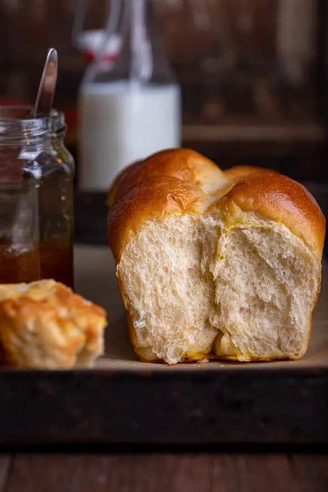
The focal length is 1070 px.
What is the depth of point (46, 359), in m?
0.528
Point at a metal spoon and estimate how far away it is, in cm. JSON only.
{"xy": [46, 85], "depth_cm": 62.4}
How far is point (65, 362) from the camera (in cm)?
52.8
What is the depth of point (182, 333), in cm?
60.2
